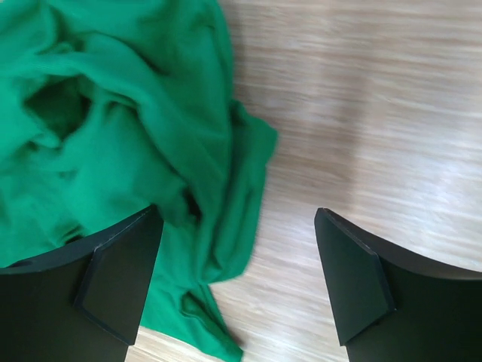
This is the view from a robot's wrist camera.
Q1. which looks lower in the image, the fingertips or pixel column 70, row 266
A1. Pixel column 70, row 266.

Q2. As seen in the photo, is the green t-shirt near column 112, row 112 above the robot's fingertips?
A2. Yes.

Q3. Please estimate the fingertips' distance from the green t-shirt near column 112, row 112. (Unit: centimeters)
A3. About 8.4 cm.

